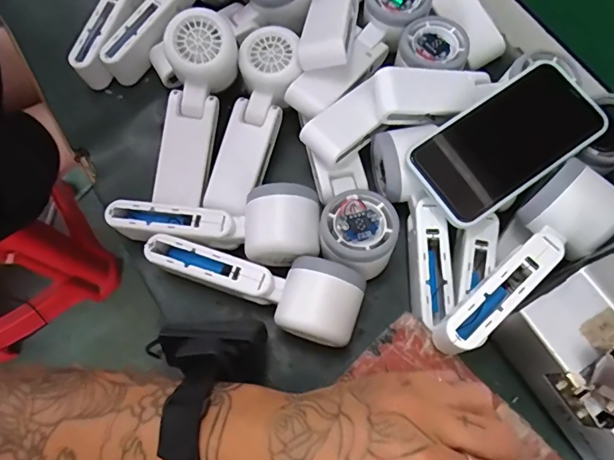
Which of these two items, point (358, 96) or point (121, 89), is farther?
point (121, 89)

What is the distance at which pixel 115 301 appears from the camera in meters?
1.115

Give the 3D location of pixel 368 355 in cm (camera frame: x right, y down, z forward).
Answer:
(4.4, 8.9, 33.6)

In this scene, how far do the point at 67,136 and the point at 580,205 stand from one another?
41.0cm

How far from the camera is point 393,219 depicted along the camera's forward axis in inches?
14.09

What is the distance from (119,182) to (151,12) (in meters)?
0.158

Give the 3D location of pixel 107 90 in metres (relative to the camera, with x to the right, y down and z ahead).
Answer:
(-0.189, -0.133, 0.451)

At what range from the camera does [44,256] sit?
0.896 metres

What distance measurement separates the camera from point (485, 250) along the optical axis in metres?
0.356

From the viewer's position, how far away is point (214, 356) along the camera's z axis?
11.90 inches

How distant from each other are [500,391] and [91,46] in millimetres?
449

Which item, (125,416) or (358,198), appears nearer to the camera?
(125,416)

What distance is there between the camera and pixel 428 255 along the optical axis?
1.170 ft

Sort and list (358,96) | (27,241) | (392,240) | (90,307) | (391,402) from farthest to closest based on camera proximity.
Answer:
(90,307) → (27,241) → (358,96) → (392,240) → (391,402)

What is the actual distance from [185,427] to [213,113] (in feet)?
0.813

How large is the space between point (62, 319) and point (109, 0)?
2.616 ft

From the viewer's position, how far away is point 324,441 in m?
0.255

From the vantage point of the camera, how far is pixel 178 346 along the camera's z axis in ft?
1.071

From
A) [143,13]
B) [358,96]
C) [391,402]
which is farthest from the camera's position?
[143,13]

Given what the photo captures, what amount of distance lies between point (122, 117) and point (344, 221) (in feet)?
0.779

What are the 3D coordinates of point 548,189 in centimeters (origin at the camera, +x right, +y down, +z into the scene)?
(16.7, -2.8, 32.8)

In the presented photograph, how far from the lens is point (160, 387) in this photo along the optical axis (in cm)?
29.5

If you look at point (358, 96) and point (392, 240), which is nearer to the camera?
point (392, 240)
